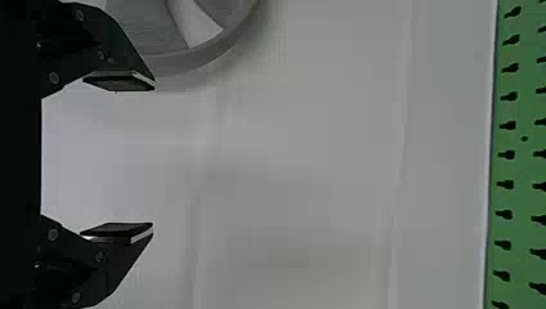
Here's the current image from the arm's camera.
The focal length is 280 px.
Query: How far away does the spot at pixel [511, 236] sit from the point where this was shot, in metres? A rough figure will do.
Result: 0.44 meters
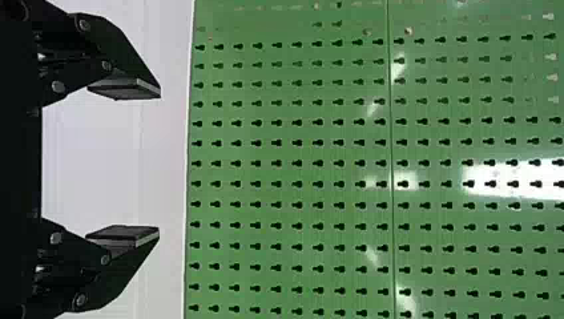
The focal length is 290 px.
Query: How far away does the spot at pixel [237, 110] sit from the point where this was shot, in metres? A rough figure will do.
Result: 0.72 meters
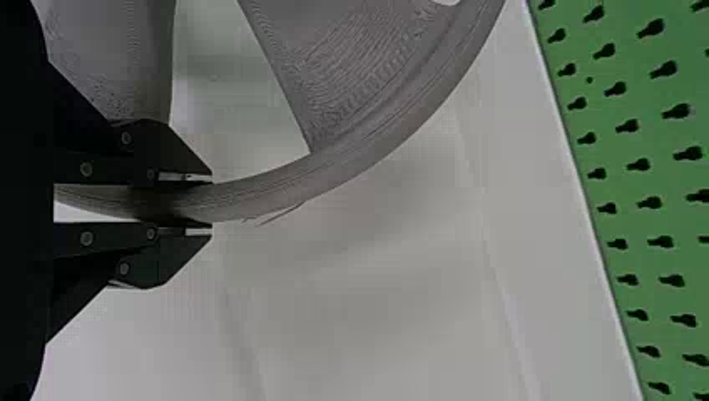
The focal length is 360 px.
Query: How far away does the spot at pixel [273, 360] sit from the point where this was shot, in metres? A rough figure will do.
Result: 0.29 meters
